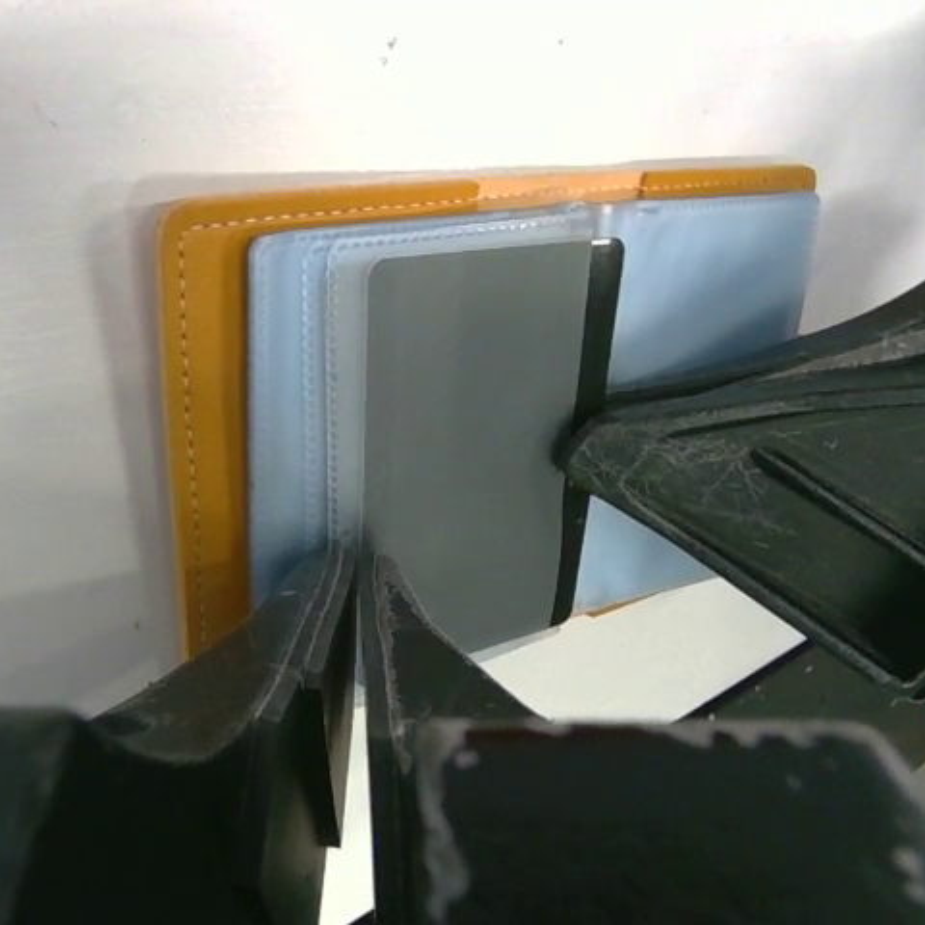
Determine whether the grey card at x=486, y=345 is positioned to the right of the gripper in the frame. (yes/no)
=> Yes
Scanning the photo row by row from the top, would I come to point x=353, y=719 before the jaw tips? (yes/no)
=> No
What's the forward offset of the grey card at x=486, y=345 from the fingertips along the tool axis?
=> 3.1 cm
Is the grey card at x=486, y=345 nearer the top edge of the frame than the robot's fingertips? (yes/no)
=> Yes
